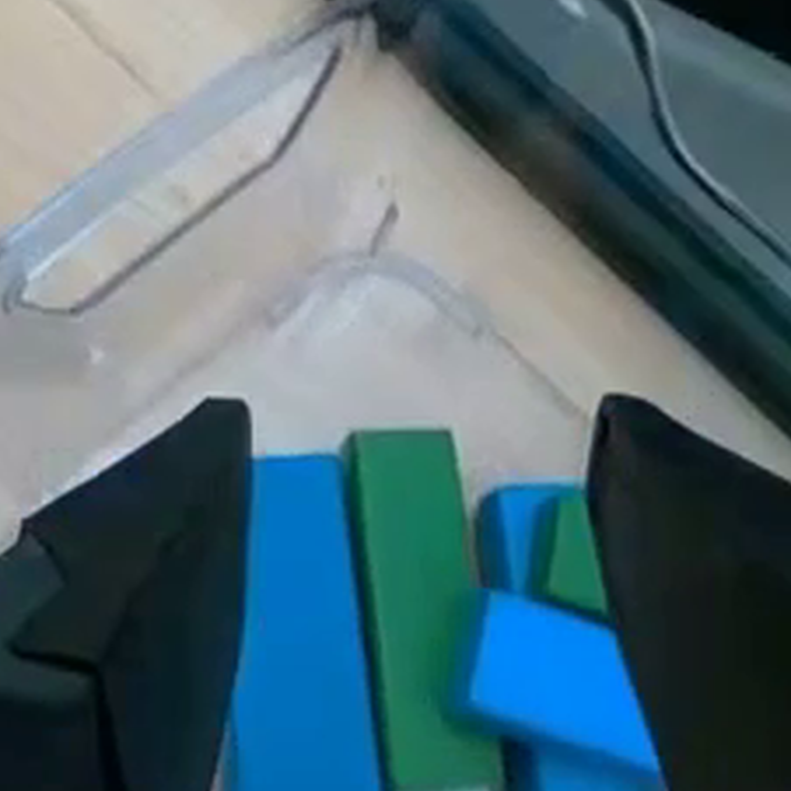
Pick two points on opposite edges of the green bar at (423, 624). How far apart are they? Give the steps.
True size ≈ 7.3 cm
Edge pixels: (401, 430), (443, 788)
Apparent size = √((443 − 401)² + (788 − 430)²) = 360 px
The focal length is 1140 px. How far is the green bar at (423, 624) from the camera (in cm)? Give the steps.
Depth = focal length × true size ÷ apparent size = 1140 × 7.3 ÷ 360 = 23.1 cm
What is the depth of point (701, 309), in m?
0.299
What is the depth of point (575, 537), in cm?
23.8
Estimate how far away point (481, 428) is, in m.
0.280
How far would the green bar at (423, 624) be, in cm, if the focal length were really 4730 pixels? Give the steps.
Depth = focal length × true size ÷ apparent size = 4730 × 7.3 ÷ 360 = 95.9 cm
